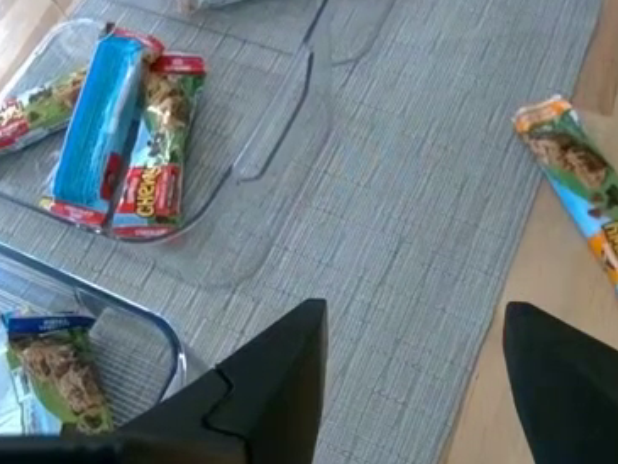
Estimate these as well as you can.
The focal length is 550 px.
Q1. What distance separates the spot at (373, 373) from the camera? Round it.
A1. 30 cm

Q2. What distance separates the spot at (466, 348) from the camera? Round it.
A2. 30 cm

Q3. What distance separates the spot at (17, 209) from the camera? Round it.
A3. 37 cm

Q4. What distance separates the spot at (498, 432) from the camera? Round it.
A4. 28 cm

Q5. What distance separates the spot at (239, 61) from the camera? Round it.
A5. 40 cm

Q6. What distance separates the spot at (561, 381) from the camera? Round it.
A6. 8 cm

